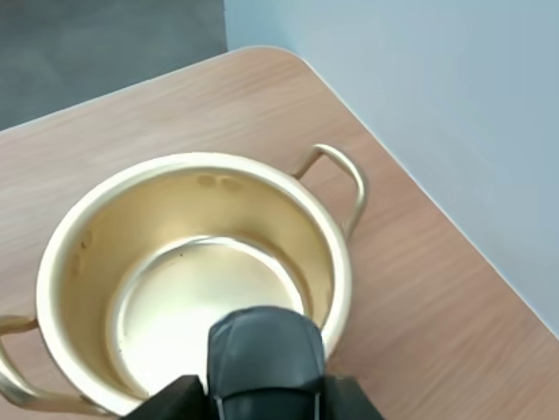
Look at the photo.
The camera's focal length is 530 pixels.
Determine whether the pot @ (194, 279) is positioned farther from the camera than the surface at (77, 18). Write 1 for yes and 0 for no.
0
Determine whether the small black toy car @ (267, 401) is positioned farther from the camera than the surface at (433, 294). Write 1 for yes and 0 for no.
0
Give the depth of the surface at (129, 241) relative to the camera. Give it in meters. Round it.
0.35 m
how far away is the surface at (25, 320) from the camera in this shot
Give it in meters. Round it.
0.27 m
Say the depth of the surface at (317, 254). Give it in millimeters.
319 mm
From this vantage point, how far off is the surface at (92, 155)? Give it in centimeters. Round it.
42 cm
